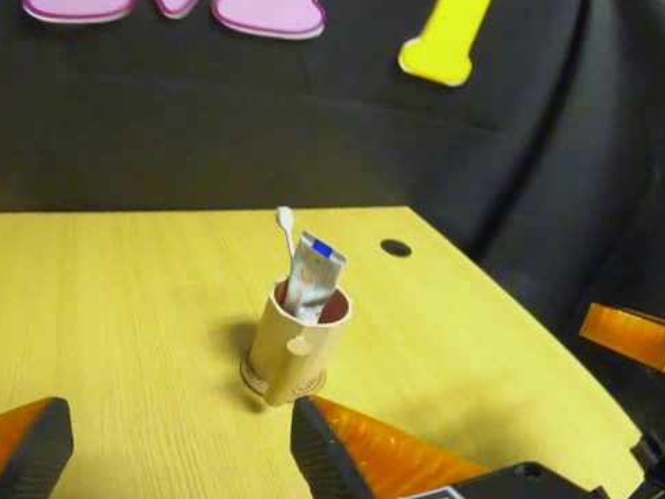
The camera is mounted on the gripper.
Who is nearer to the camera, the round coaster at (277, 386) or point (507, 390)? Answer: round coaster at (277, 386)
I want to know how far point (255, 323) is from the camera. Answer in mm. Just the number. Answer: 463
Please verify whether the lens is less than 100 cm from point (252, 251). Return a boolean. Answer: True
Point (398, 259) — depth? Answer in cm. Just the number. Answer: 66.3
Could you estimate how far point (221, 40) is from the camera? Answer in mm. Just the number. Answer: 420
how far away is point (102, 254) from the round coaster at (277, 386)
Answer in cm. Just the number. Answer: 29.2
